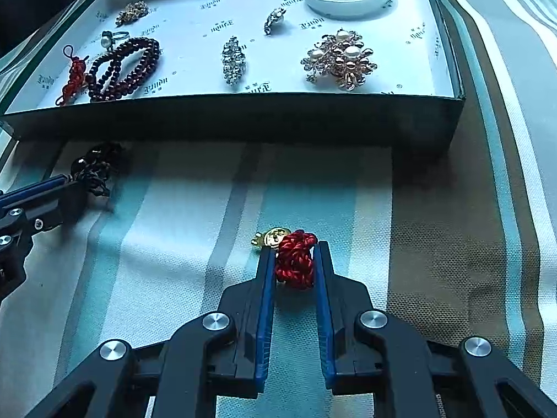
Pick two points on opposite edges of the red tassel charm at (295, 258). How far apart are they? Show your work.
Real size ≈ 2.2 cm
Edge pixels: (293, 288), (298, 229)
Size in pixels = √((298 − 293)² + (288 − 229)²) = 59 px
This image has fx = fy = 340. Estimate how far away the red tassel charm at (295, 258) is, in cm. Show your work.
Depth = focal length × real size ÷ size in pixels = 340 × 2.2 ÷ 59 = 12.7 cm
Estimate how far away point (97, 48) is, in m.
0.271
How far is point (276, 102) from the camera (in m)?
0.143
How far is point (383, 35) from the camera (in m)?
0.208
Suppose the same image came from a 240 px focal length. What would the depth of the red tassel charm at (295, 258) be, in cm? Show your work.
Depth = focal length × real size ÷ size in pixels = 240 × 2.2 ÷ 59 = 8.9 cm
